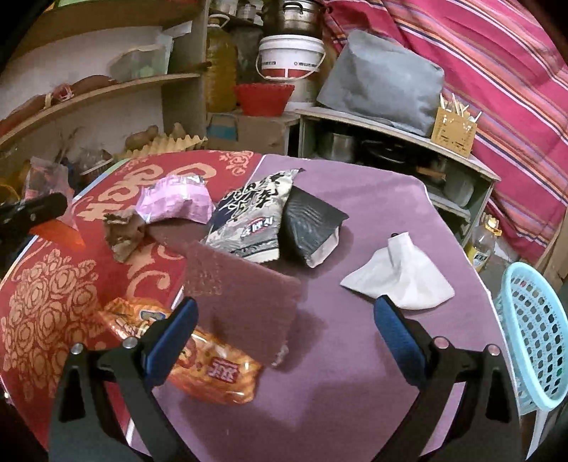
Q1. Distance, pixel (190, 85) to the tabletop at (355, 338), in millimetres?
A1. Approximately 895 millimetres

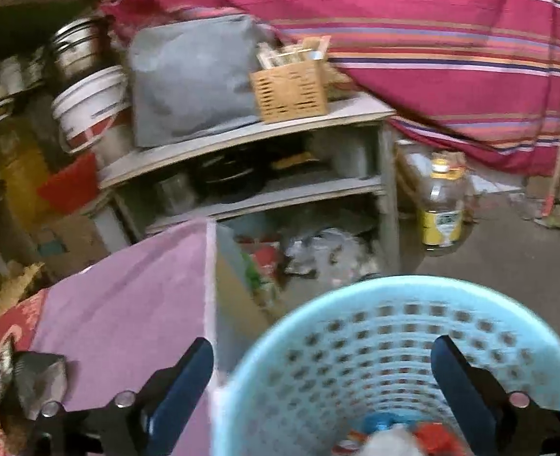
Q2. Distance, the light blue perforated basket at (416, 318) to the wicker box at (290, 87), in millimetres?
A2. Approximately 557 millimetres

